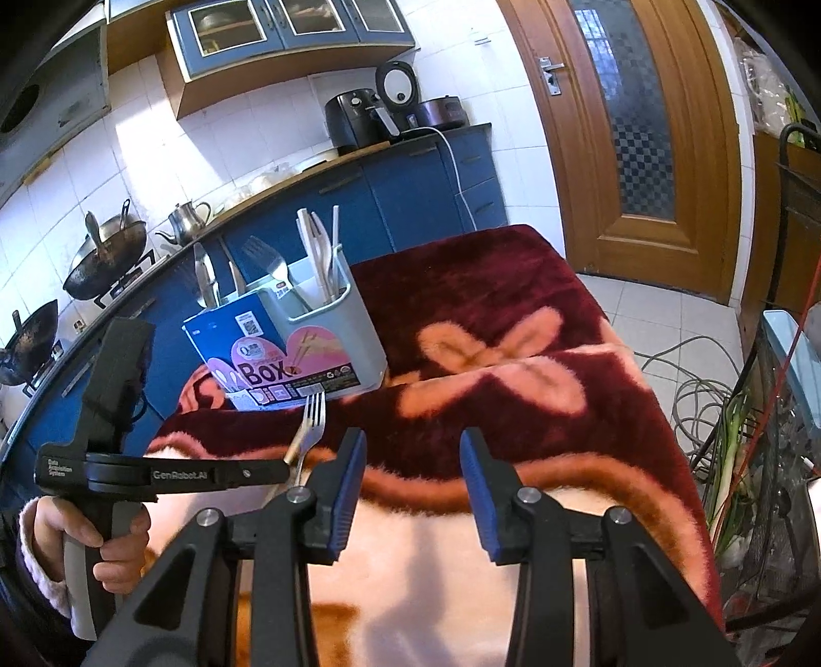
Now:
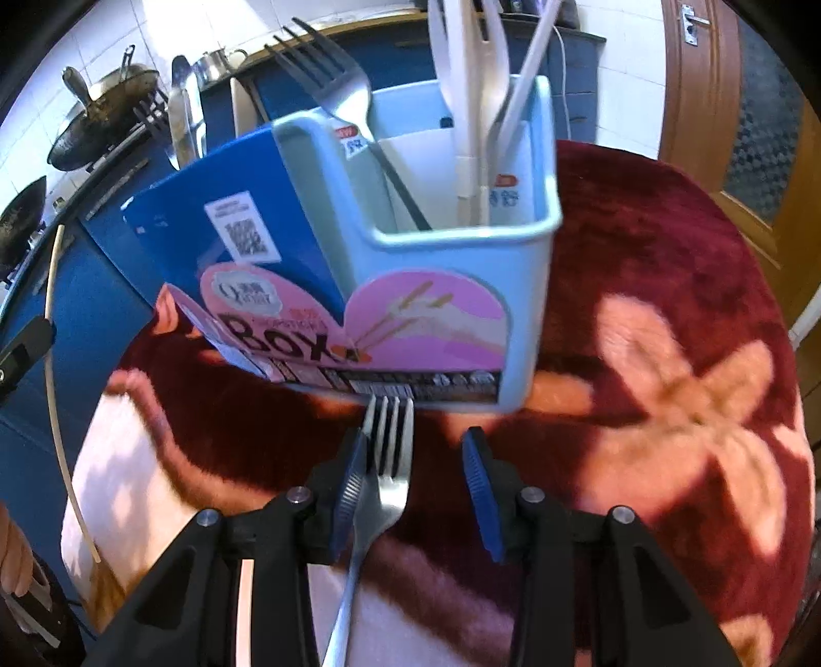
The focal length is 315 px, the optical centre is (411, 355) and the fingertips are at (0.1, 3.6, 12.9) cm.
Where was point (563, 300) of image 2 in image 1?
[401, 338]
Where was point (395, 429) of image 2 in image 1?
[317, 406]
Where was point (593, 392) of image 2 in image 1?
[420, 373]
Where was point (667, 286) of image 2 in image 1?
[465, 308]
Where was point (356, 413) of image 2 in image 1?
[302, 408]
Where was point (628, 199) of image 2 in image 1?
[457, 269]
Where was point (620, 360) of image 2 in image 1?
[436, 355]
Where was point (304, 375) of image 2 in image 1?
[277, 394]
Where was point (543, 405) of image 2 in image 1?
[394, 387]
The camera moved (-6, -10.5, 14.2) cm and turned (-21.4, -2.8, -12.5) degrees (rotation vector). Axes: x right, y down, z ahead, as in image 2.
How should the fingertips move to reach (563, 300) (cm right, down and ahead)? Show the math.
In image 1: (401, 338)
Lens distortion: too large to triangulate
Depth ≈ 15.4 cm
Right of the camera ≈ 8.2 cm
Down from the camera ≈ -3.0 cm
From the fingertips = (right, down, depth) - fingertips = (8.2, -3.0, 15.4) - (0.1, 3.6, 12.9) = (8.1, -6.6, 2.5) cm
Would closing now pinch that exact spot? no
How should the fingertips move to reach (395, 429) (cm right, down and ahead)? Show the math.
In image 1: (317, 406)
Lens distortion: small
Without the rotation = (317, 406) rotated by (21.4, 2.8, 12.5) degrees = (336, 268)
Parallax in y = 268 - 429 = -161 px
Pixels from centre = 268 - 355 = -87 px
Depth = (focal length · move down - pixels from centre · move ahead) / parallax = (315 · (-10.5) - (-87) · 14.2) / (-161) = (-3307.5 - (-1235.4)) / (-161) = -2072.1 / (-161) = 12.9 cm
Right of the camera = (x - centre x) · depth / focal length = (395 - 411) · 12.9 / 315 = -0.7 cm
Down from the camera = (y - centre y) · depth / focal length = (429 - 355) · 12.9 / 315 = 3.0 cm
From the fingertips = (right, down, depth) - fingertips = (-0.7, 3.0, 12.9) - (0.1, 3.6, 12.9) = (-0.8, -0.6, 0.0) cm
Would closing now pinch that exact spot? yes
